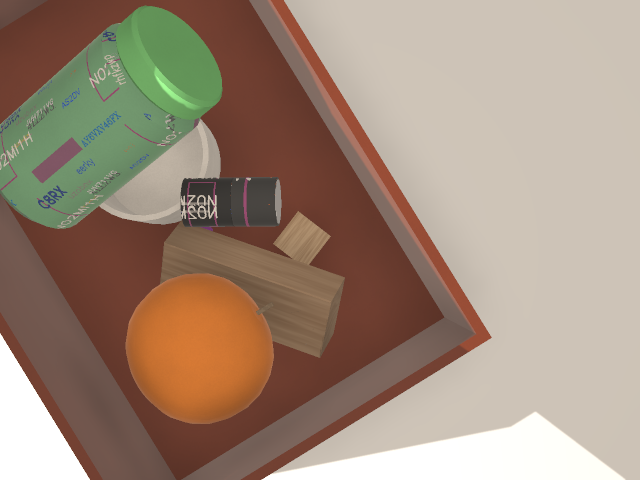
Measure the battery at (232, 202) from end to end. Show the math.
Actual size ≈ 5.2 cm
Opposite edges: (180, 202), (280, 202)
Size in the image = 280 − 180 = 100 px
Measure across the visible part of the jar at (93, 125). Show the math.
Actual size ≈ 12.6 cm
Opposite edges: (5, 199), (199, 37)
Size in the image = √((199 − 5)² + (199 − 37)²) = 253 px
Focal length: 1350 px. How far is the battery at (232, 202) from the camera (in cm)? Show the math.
Distance from the camera = focal length × actual size ÷ size in the image = 1350 × 5.2 ÷ 100 = 70.2 cm
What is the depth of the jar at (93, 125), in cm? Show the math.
Distance from the camera = focal length × actual size ÷ size in the image = 1350 × 12.6 ÷ 253 = 67.2 cm
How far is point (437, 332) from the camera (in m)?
0.76
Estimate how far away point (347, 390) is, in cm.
74.4
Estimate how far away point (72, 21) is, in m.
0.82
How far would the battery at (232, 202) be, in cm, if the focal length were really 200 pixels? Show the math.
Distance from the camera = focal length × actual size ÷ size in the image = 200 × 5.2 ÷ 100 = 10.4 cm
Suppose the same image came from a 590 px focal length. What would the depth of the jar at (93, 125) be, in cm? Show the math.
Distance from the camera = focal length × actual size ÷ size in the image = 590 × 12.6 ÷ 253 = 29.4 cm
